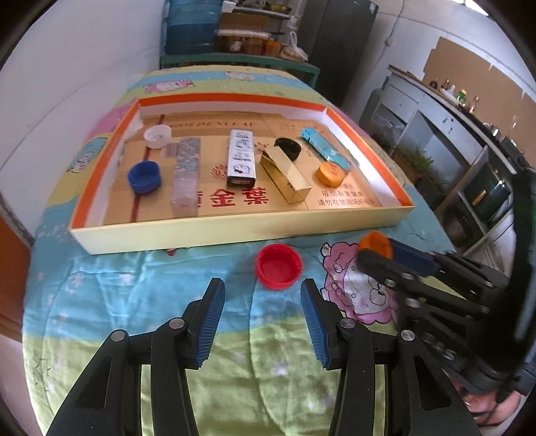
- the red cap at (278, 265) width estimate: 3.1 centimeters
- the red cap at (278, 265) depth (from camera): 14.3 centimeters
